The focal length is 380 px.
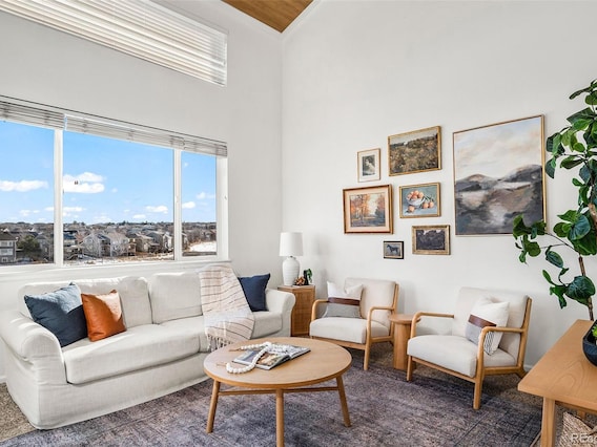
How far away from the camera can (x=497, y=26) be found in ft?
12.0

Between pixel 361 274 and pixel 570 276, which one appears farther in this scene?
pixel 361 274

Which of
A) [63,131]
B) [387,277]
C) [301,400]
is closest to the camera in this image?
[301,400]

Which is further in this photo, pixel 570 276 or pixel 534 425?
pixel 570 276

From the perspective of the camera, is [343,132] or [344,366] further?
[343,132]

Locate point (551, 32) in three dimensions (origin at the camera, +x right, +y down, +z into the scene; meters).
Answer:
(2.24, -1.70, 3.35)

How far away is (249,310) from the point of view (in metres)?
3.99

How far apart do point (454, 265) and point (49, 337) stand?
3.56m

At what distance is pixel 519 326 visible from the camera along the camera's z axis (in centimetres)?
309

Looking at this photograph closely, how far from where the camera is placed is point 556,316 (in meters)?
3.31

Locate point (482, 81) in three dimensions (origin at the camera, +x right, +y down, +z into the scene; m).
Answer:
(1.82, -1.41, 3.75)

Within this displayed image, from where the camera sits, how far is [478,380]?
109 inches

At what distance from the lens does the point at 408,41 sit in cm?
431

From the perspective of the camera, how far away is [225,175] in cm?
508

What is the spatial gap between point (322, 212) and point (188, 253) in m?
1.82

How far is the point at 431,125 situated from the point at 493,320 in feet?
7.07

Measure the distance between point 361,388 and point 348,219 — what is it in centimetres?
225

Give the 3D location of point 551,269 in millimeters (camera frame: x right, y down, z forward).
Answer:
(2241, 405, 3350)

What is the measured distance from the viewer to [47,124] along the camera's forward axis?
3567 millimetres

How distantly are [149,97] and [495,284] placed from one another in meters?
4.13

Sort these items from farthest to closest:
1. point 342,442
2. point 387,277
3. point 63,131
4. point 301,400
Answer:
point 387,277
point 63,131
point 301,400
point 342,442

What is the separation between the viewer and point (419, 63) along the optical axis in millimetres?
4208

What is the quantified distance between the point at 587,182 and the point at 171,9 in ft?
14.8
